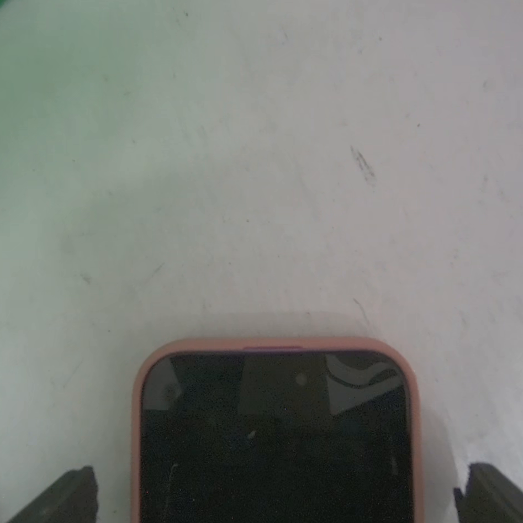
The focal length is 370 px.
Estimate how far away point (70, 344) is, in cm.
10.9
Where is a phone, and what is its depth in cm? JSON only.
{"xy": [275, 470], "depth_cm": 9.3}
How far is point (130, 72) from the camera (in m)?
0.12
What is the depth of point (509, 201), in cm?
10.7
